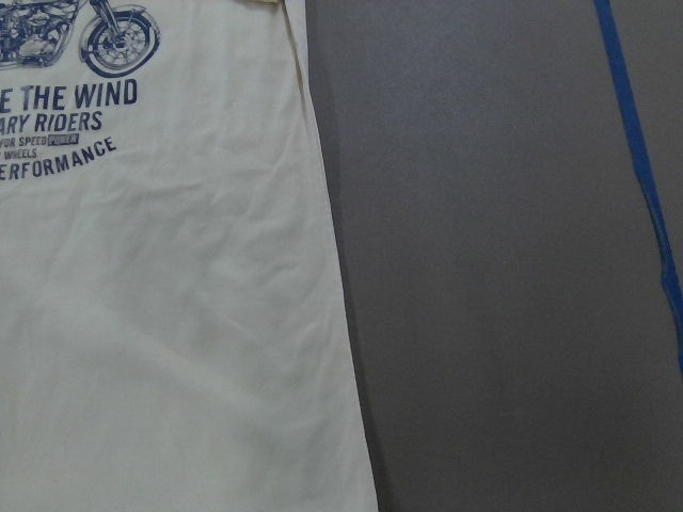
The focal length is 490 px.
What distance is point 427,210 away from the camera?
11.10 inches

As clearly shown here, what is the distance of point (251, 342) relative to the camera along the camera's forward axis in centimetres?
26.4

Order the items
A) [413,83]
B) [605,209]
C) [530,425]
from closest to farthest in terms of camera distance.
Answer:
[530,425] < [605,209] < [413,83]

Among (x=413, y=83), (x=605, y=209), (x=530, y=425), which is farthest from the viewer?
(x=413, y=83)

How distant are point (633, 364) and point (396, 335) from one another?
12.3 centimetres

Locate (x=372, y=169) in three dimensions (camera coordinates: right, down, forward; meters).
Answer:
(0.018, -0.050, 0.290)

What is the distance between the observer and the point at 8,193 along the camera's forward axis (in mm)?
292

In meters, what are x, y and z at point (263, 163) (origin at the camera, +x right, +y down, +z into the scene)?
(-0.047, -0.054, 0.292)

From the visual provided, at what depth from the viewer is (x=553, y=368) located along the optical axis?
25.7cm

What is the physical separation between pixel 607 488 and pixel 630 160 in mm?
179

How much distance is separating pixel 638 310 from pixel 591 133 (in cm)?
10.6

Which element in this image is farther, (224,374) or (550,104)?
(550,104)

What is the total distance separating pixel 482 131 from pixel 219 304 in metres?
0.18

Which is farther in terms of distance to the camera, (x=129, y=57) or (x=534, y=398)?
(x=129, y=57)

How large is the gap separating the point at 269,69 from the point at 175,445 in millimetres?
225

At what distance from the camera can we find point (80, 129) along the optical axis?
0.30 m

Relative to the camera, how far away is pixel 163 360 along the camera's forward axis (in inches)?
10.36

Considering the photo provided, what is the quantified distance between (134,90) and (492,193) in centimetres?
22.7

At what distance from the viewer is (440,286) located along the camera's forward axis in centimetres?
27.0

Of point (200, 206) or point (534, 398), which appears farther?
point (200, 206)

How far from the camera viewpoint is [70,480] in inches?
9.78

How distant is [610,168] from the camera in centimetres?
28.5

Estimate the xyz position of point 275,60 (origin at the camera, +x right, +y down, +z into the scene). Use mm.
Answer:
(-42, -123, 312)
